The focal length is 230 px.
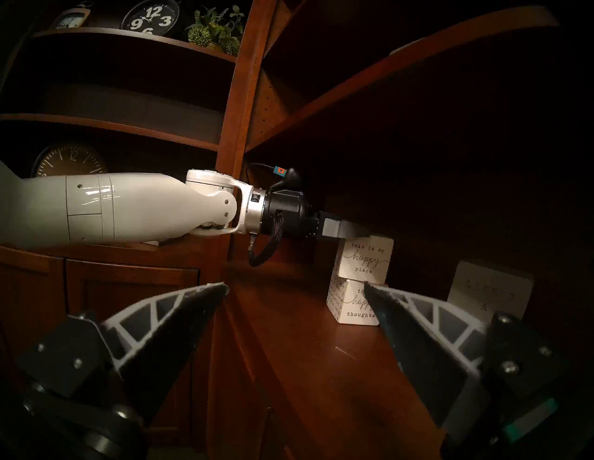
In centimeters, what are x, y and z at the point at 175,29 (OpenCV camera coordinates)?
(-36.4, -60.6, 57.2)

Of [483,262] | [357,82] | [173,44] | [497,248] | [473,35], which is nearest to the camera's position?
[473,35]

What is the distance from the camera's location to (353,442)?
147 mm

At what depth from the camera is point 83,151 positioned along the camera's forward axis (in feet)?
1.79

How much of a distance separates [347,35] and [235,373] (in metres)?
0.68

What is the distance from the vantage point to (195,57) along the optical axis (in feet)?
1.87

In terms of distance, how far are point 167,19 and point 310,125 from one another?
2.380 ft

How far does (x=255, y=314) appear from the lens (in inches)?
13.41

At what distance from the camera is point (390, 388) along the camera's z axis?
0.22 m

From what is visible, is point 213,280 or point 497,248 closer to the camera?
point 497,248

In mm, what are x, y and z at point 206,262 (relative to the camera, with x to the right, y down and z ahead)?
(-242, 102, 614)

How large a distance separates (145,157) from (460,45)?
2.783ft

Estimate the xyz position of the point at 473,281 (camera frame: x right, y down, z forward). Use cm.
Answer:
(17.6, 5.4, 19.7)

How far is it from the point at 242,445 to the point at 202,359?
36.5cm

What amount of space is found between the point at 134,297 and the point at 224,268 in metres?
0.27

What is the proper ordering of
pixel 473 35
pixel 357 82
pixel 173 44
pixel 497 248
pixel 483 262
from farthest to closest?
pixel 173 44 → pixel 497 248 → pixel 483 262 → pixel 357 82 → pixel 473 35

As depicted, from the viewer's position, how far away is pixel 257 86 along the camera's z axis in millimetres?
581

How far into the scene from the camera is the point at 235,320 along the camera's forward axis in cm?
37.8

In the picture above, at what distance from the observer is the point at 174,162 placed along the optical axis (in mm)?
743

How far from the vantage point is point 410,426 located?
0.16m

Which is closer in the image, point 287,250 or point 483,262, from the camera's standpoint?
point 483,262

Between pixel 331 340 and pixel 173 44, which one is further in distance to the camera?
pixel 173 44

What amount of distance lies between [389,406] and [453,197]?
1.105 ft
